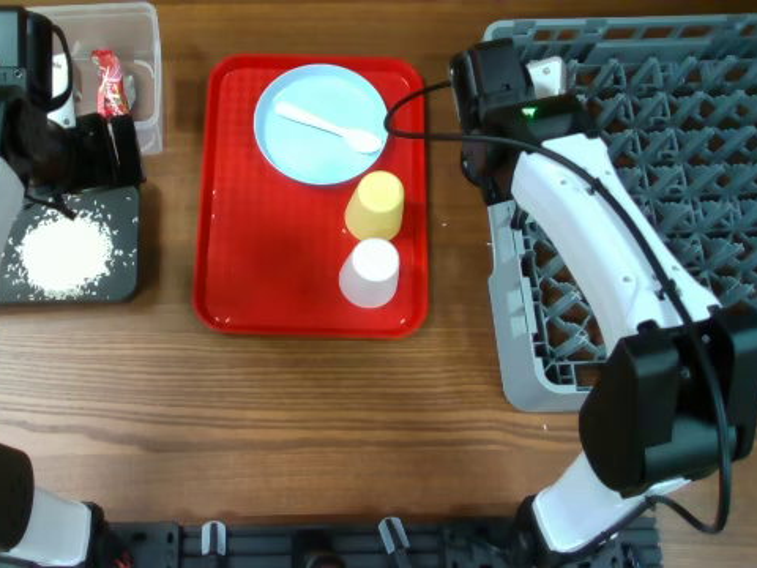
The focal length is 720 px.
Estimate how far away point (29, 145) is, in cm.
49.9
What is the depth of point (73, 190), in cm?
65.7
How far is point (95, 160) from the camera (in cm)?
65.5
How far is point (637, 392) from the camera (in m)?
0.435
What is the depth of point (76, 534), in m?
0.656
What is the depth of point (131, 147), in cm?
67.3
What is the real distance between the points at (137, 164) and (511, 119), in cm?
33.4
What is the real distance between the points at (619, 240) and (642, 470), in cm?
15.3
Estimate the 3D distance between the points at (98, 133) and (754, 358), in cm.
53.6
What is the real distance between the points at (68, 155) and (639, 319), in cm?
45.6
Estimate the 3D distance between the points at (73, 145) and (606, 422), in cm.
47.3
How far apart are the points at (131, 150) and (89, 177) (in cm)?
4.8
